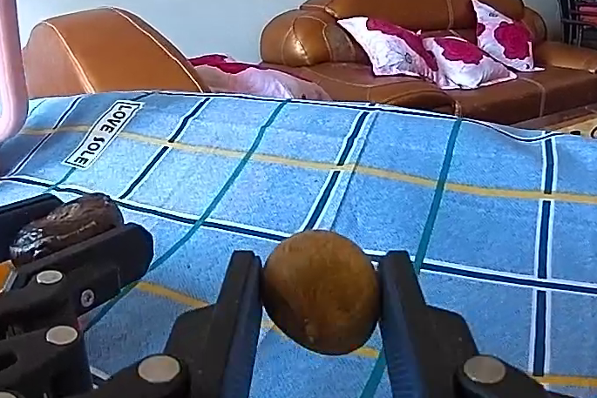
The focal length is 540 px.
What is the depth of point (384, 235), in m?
0.34
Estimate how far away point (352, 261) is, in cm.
11.1
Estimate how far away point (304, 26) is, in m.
2.54
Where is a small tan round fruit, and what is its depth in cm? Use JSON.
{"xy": [320, 293], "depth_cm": 10.7}
